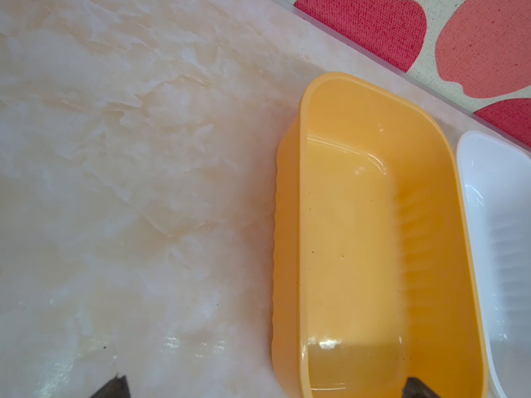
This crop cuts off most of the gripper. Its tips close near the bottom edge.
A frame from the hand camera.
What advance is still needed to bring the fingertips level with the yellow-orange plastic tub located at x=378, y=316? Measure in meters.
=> approx. 0.136 m
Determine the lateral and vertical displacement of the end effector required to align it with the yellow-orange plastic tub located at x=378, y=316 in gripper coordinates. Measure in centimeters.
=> 10.7 cm right, then 9.5 cm down
